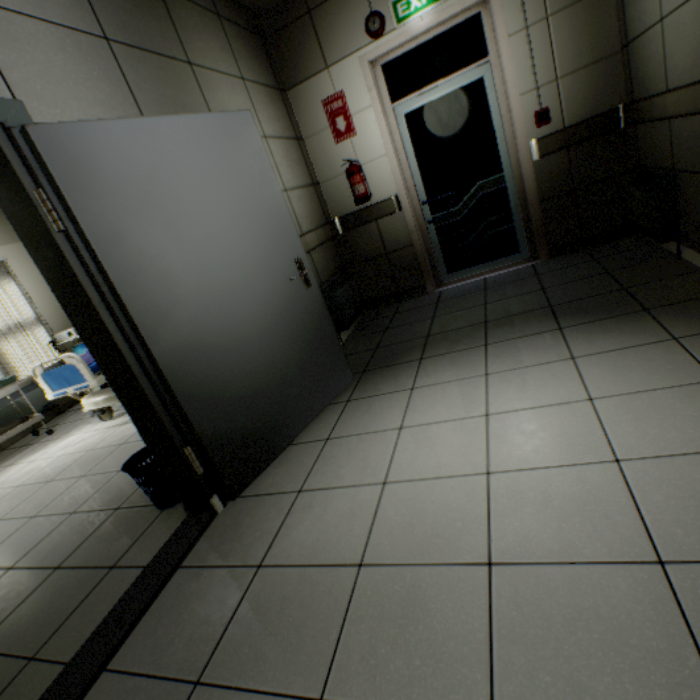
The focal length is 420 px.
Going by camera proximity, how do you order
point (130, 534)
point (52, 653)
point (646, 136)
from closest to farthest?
point (52, 653) → point (130, 534) → point (646, 136)

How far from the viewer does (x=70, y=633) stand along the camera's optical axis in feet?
6.03

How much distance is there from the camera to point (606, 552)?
54.3 inches

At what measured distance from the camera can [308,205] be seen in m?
4.62

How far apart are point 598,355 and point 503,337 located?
30.9 inches

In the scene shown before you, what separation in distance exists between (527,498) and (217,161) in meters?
2.44

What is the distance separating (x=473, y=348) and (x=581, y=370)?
90cm

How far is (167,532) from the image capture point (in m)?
2.34

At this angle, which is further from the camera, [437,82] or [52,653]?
[437,82]

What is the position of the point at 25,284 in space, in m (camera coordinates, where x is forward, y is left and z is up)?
(6.49, 5.11, 1.02)

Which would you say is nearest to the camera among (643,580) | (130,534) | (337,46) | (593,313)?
(643,580)

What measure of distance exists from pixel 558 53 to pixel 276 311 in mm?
3597

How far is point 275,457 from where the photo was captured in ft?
8.69

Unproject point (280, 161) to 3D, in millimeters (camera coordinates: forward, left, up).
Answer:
(4229, 691, 1825)

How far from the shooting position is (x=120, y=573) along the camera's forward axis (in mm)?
2130

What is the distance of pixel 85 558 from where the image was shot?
7.84 ft

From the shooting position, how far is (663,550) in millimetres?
1327

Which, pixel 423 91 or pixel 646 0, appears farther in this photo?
pixel 423 91

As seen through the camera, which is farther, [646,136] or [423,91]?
[423,91]

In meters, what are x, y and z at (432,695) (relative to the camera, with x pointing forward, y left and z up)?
(1.14, -0.23, -0.97)

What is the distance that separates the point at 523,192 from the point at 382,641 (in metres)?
4.58

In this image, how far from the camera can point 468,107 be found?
455 cm

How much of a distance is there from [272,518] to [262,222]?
1.84m
